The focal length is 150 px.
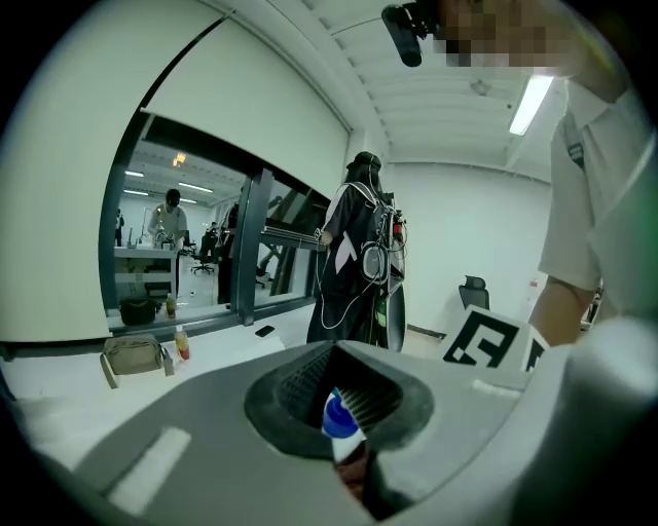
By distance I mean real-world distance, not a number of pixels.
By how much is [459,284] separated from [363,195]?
2089mm

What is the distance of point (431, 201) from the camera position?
6.624ft

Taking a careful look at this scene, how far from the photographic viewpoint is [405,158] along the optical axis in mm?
2084

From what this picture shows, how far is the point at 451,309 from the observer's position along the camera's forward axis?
6.149 ft

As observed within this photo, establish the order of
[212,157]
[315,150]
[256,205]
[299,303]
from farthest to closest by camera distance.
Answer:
[299,303] > [315,150] > [256,205] > [212,157]

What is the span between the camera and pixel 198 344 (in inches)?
26.34

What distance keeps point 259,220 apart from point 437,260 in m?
2.301

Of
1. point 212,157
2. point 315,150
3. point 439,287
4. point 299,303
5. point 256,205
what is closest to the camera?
point 212,157

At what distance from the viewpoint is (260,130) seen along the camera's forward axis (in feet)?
2.548

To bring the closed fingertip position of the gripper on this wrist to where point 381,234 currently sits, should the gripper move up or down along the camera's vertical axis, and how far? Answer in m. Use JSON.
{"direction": "up", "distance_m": 0.193}

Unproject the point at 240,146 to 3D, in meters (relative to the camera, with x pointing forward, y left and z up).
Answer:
(0.713, 0.538, 0.693)

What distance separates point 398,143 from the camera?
1.966 metres

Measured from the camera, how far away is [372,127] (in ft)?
5.179

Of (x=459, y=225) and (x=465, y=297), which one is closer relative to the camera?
(x=465, y=297)

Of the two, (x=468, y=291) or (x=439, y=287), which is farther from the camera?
(x=439, y=287)

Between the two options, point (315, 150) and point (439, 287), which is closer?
point (315, 150)

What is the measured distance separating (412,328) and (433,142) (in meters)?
2.863

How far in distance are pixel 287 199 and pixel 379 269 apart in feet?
3.084

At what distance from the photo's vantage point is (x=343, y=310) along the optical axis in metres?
0.785

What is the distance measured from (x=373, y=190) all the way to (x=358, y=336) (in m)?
0.832

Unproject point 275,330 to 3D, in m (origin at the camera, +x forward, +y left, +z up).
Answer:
(1.047, 0.408, -0.498)

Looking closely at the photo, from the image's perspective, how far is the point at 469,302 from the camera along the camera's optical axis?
4.686 ft

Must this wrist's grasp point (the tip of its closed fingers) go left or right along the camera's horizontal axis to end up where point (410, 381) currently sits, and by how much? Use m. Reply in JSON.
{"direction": "right", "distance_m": 0.030}

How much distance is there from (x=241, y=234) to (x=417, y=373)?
3.785 feet

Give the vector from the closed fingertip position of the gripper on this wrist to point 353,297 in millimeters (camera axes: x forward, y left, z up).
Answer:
(665, -107, -125)

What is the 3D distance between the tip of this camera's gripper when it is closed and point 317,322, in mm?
787

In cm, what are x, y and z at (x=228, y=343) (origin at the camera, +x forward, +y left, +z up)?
(77.0, 61.2, -48.9)
